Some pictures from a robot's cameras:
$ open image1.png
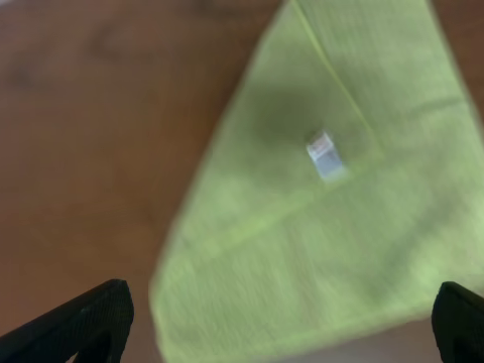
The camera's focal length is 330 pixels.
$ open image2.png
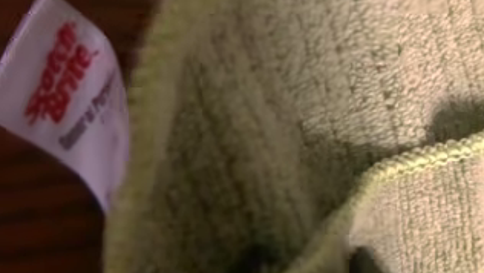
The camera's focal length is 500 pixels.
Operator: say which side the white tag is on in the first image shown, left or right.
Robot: Right
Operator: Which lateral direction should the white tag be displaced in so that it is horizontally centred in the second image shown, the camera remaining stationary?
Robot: Right
